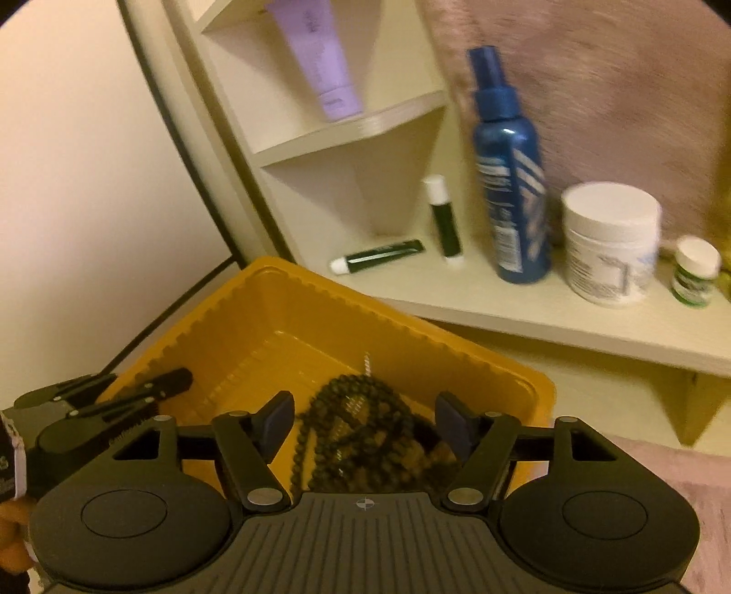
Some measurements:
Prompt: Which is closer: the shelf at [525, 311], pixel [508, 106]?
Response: Pixel [508, 106] sits closer.

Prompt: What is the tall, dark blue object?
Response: It is a bottle that looks like a spray bottle, with a blue cap and pale stripes on its side.

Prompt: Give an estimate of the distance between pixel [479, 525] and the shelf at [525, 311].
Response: approx 127 mm

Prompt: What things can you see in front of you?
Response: I can see a yellow-orange bin with dark beaded items in it, cream shelves, a blue spray bottle, a purple tube, two small dark green tubes with white caps, a white tub and a small white-capped jar.

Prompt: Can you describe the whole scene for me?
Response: My black gripper is over a yellow-orange bin that holds a dark tangle of what look like beads. Behind the bin are cream shelves with bottles, tubes and jars standing or lying on them. The wall behind the shelves is a mottled pinkish colour, and there is a large plain pale surface on the left.

